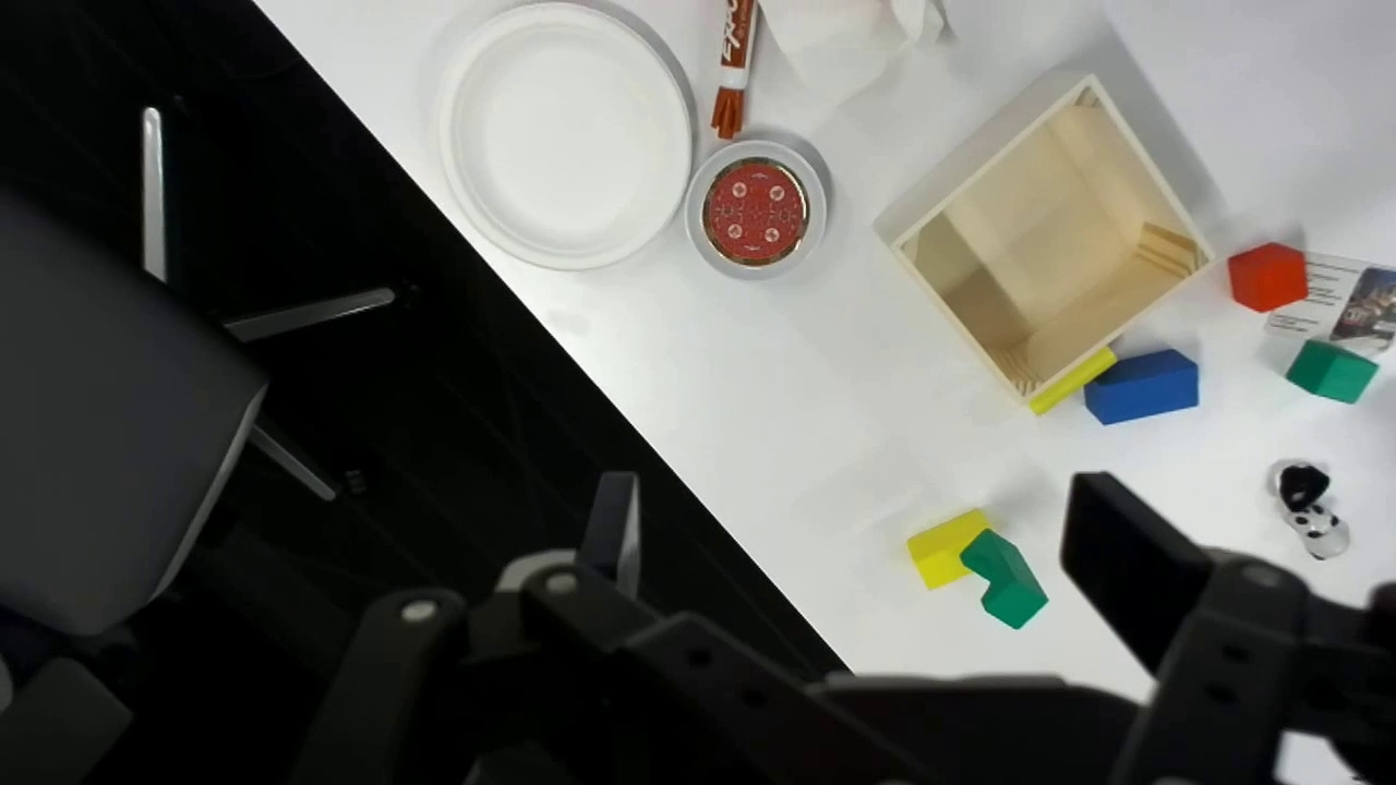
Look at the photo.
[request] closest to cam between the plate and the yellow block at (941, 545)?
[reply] The plate.
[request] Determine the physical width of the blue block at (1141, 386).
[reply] 4.1 centimeters.
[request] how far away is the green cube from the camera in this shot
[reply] 50.2 centimeters.
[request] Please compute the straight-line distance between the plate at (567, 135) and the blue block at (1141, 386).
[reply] 39.1 centimeters.
